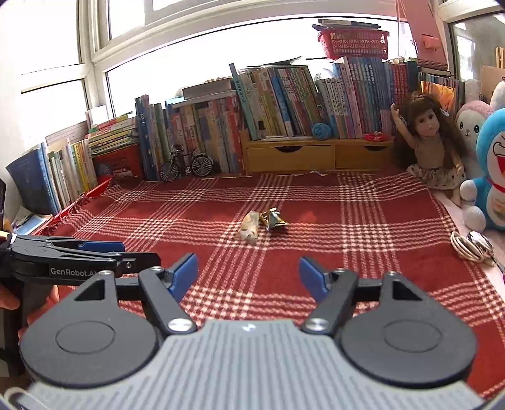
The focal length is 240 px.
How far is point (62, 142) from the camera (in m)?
0.605
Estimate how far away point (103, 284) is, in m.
0.072
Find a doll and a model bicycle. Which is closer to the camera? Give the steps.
Doll: at (430, 134), depth ≈ 40.9 cm
Model bicycle: at (200, 162), depth ≈ 74.0 cm
Comparison: 40.9 < 74.0
Answer: doll
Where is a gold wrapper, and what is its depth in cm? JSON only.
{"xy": [270, 218], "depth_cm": 39.3}
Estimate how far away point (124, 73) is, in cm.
86.6
